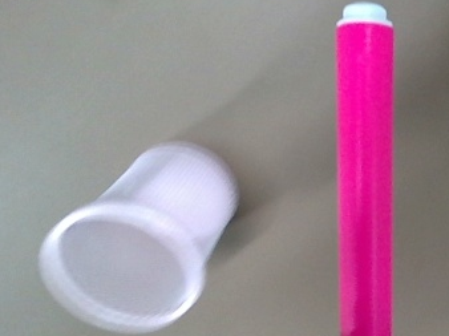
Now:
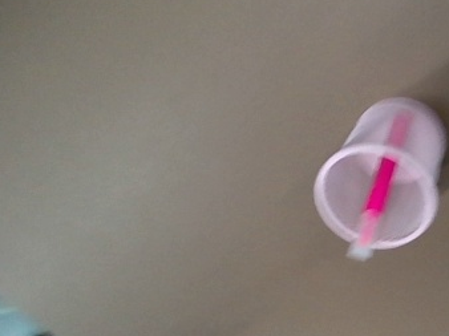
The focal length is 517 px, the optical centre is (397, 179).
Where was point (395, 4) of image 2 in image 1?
[153, 31]
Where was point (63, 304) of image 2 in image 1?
out of view
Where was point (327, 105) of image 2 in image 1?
[87, 151]
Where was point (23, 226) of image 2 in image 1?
out of view
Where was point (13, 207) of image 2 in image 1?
out of view
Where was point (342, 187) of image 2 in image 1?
[98, 253]
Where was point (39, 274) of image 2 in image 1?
out of view
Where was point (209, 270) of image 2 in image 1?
out of view
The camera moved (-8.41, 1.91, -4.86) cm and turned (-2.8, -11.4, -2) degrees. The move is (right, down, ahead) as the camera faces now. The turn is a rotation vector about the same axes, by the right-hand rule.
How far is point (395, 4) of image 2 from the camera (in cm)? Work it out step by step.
Match in image 1: (153, 31)
Lens distortion: small
Corrected for the turn = (153, 31) rotated by (2.8, 11.4, 2) degrees = (272, 8)
Parallax in x = 272 − 395 = -123 px
Pixels from centre = 272 − 397 = -125 px
Depth = (focal length × move right − pixels from centre × move ahead) ÷ parallax = (517 × (-8.41) − (-125) × (-4.86)) ÷ (-123) = (-4347.97 − 607.5) ÷ (-123) = -4955.47 ÷ (-123) = 40.3 cm
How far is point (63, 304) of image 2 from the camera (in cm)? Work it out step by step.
Match in image 1: out of view, so can't triangulate
Estimated depth ≈ 66.8 cm
